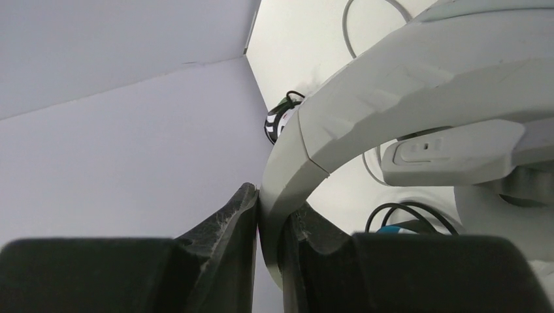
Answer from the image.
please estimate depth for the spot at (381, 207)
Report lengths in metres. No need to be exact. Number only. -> 0.42
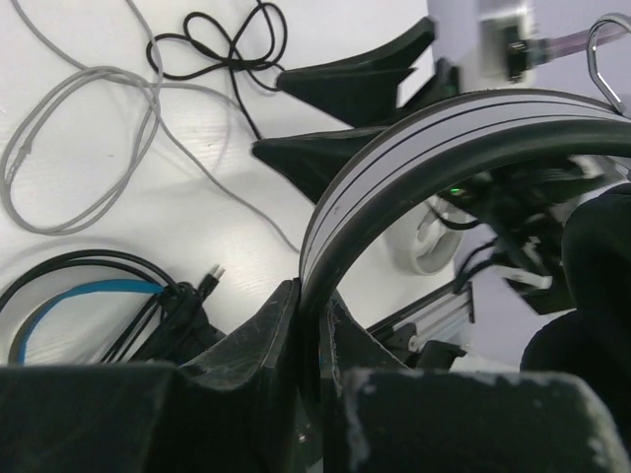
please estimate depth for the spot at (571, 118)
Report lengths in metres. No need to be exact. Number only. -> 0.09
